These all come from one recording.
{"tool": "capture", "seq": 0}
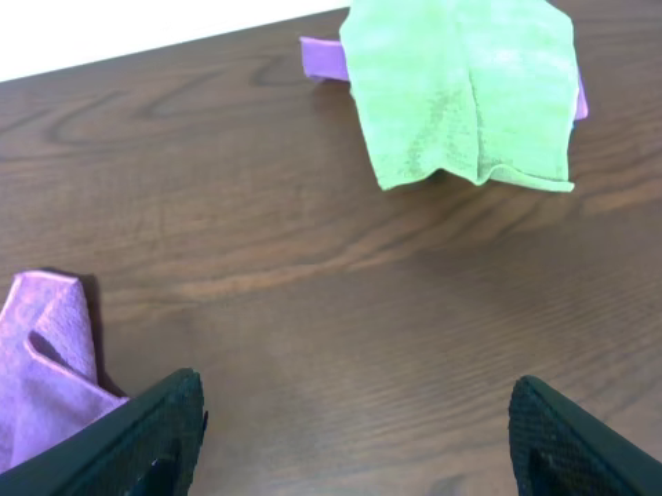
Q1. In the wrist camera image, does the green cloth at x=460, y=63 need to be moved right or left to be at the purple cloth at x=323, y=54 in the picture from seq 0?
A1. Left

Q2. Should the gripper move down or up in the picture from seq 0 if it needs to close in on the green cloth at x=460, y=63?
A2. Up

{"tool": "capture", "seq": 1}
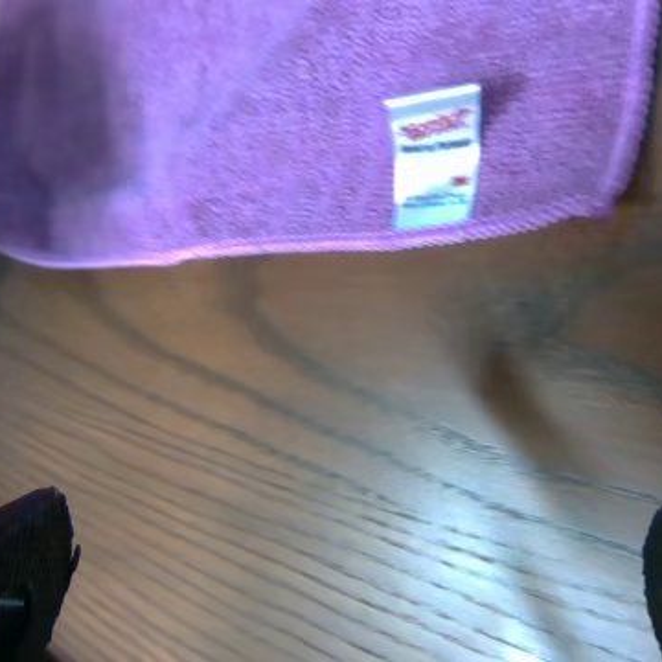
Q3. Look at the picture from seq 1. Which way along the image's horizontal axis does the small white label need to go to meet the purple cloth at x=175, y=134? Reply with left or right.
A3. Left

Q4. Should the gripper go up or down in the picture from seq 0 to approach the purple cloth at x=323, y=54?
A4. Up

